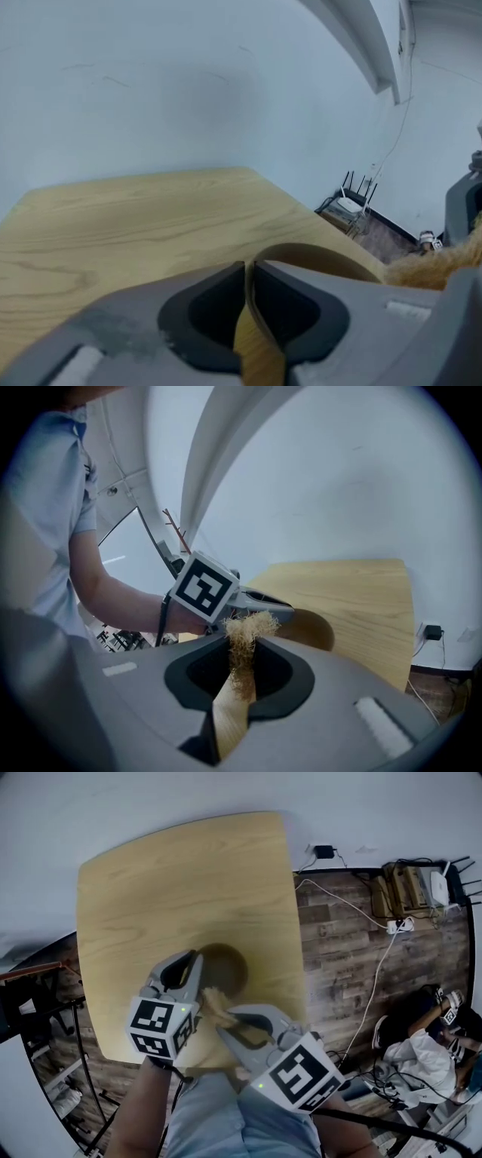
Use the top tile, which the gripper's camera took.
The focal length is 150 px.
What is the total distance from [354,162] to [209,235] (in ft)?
4.113

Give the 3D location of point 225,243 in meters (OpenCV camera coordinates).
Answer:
(-0.020, 0.066, 0.190)

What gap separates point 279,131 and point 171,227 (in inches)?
17.06

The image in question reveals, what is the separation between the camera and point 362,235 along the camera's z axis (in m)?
1.174

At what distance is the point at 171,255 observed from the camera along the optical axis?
0.161 metres

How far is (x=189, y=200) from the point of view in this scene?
251 millimetres

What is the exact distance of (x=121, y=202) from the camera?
0.212 meters

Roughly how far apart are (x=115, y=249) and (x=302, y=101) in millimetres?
615

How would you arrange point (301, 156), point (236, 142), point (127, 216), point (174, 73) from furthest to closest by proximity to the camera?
point (301, 156) > point (236, 142) > point (174, 73) > point (127, 216)

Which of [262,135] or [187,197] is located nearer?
[187,197]

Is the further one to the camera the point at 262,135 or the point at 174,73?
the point at 262,135

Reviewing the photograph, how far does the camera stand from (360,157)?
1019 millimetres

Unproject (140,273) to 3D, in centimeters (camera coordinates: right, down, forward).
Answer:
(-10.7, 8.7, 13.3)

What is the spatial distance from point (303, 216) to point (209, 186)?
19.5 centimetres

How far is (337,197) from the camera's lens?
1.108m

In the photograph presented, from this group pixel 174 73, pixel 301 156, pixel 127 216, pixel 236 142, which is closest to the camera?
pixel 127 216

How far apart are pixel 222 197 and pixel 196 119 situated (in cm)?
19.7

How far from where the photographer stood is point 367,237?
116.9cm

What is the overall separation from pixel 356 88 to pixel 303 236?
35.73 inches

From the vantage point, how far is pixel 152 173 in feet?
1.007

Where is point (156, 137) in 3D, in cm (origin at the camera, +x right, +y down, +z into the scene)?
(-18.4, -12.0, 29.1)

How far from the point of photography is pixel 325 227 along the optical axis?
24.7cm
